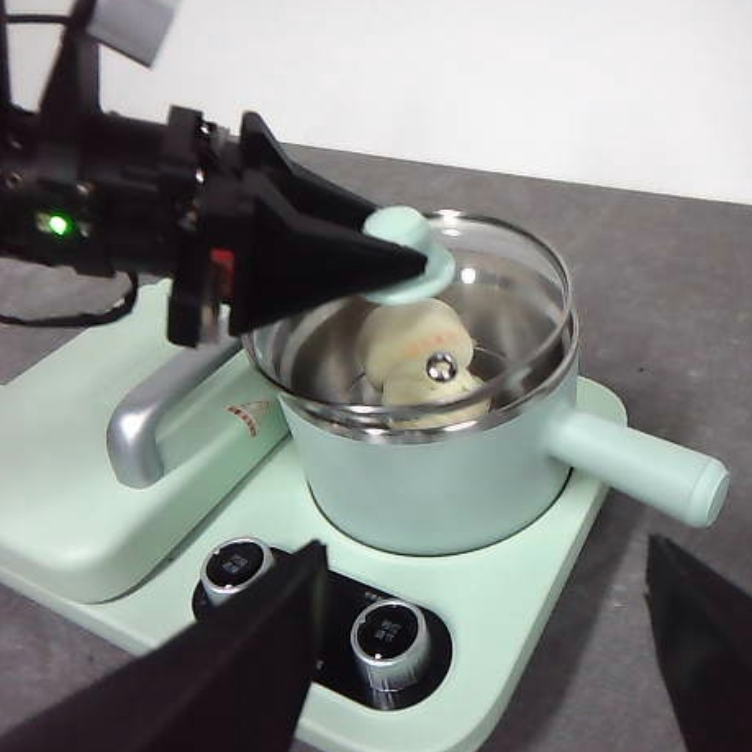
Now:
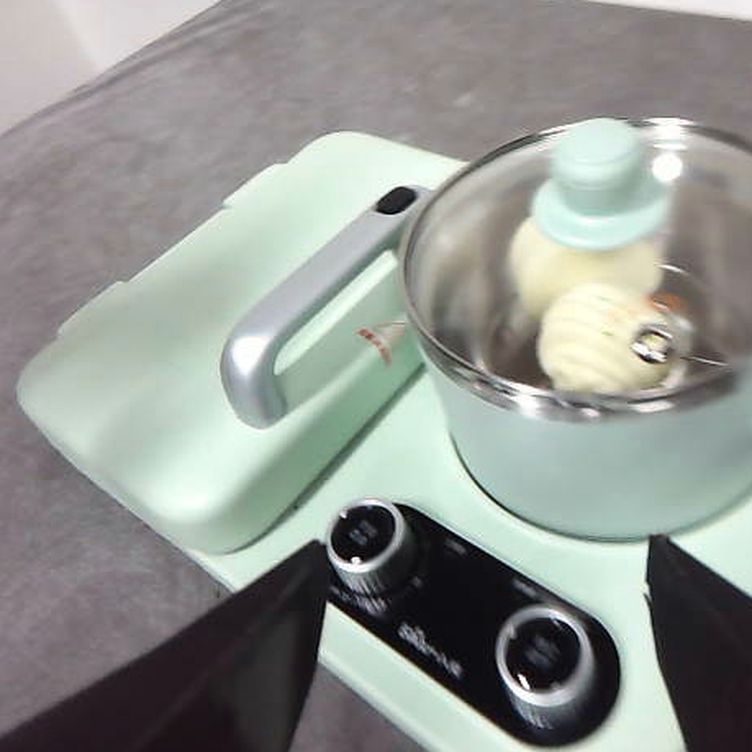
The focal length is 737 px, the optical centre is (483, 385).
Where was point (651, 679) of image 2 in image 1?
[475, 650]
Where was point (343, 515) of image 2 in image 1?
[216, 552]
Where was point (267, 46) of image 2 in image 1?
hidden
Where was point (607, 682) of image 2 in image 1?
[439, 650]
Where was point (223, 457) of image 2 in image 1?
[107, 514]
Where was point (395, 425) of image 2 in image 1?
[261, 486]
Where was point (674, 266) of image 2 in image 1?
[482, 347]
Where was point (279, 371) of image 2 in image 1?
[158, 438]
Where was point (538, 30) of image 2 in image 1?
[378, 184]
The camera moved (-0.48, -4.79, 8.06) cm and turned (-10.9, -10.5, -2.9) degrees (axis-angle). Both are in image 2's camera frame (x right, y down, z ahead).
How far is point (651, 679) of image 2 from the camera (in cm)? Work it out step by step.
Match in image 1: (475, 650)
Lens distortion: small
Without the rotation = (475, 650) rotated by (10.9, 10.5, 2.9) degrees = (599, 505)
Shift in y = 505 - 679 = -174 px
Pixels from centre = 505 - 385 = 120 px
Depth = (focal length * move down - pixels from centre * move ahead) / shift = (737 * (-4.79) - 120 * 8.06) / (-174) = (-3530.23 - 967.2) / (-174) = -4497.43 / (-174) = 25.8 cm
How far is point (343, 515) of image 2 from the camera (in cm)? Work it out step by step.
Match in image 1: (216, 552)
Lens distortion: small
Without the rotation = (216, 552) rotated by (10.9, 10.5, 2.9) degrees = (361, 395)
Shift in y = 395 - 515 = -120 px
Pixels from centre = 395 - 385 = 10 px
Depth = (focal length * move down - pixels from centre * move ahead) / shift = (737 * (-4.79) - 10 * 8.06) / (-120) = (-3530.23 - 80.6) / (-120) = -3610.83 / (-120) = 30.1 cm
